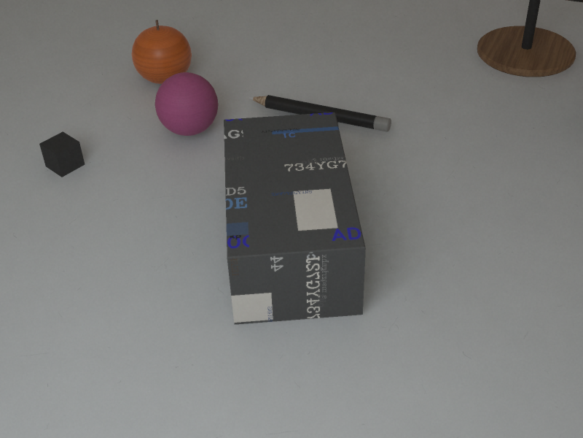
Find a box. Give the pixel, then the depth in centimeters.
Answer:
[291, 220], 54.3 centimeters

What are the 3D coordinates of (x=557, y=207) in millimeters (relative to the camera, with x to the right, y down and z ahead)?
(218, -9, 647)

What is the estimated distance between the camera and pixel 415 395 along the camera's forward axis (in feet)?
1.67

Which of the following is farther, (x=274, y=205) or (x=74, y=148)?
(x=74, y=148)

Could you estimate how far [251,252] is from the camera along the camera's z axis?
52.0 cm

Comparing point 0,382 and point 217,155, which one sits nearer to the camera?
point 0,382

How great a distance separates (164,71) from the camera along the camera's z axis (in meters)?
0.79

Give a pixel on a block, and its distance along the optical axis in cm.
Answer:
(62, 154), 68.7 cm

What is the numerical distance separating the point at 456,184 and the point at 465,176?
0.01 m

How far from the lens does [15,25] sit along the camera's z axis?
92.9 cm

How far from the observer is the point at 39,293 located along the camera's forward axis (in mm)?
588

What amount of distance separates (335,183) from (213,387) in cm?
16.8

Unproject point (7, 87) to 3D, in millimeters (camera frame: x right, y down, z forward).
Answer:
(-294, -136, 820)

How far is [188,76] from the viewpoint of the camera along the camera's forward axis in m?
0.71

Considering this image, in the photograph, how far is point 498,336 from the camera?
544mm

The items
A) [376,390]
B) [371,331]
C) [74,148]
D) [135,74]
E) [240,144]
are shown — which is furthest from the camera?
[135,74]

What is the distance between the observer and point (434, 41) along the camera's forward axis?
2.851ft

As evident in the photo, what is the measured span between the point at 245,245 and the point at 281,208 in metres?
0.04

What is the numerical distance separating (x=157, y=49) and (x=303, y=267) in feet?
1.14
